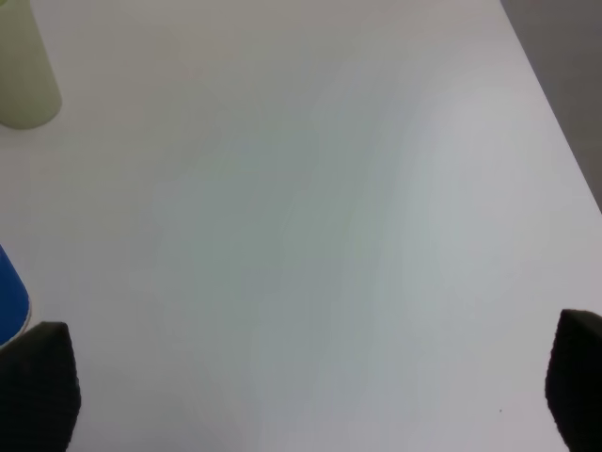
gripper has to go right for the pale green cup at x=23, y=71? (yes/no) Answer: no
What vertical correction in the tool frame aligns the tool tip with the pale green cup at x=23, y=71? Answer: Approximately 0.9 inches up.
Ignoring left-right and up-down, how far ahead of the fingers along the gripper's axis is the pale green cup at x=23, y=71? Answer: Looks like 12.4 inches.
